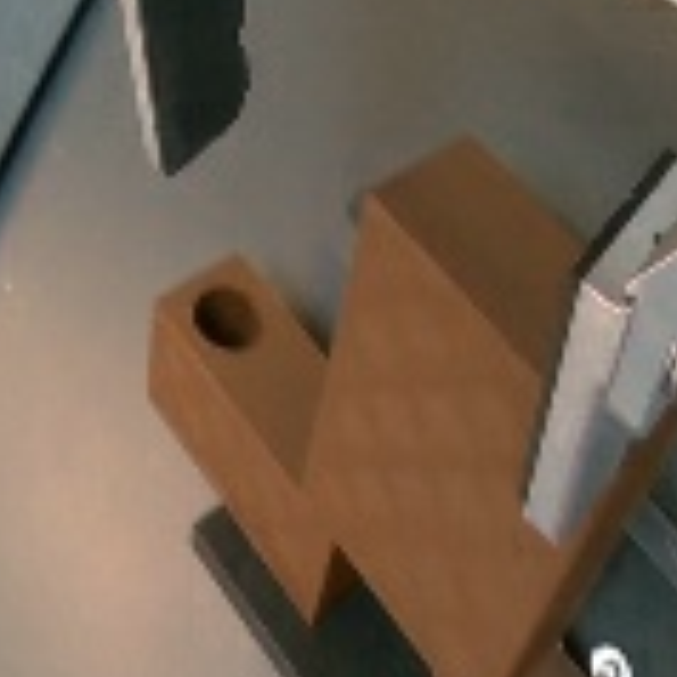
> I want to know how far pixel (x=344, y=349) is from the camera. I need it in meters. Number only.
0.19
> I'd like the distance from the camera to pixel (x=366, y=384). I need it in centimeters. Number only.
18
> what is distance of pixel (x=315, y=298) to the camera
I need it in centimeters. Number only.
28
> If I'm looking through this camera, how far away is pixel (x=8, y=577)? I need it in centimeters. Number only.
31
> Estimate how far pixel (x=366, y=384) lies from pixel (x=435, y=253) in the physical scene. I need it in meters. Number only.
0.03
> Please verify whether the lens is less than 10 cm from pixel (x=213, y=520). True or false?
false
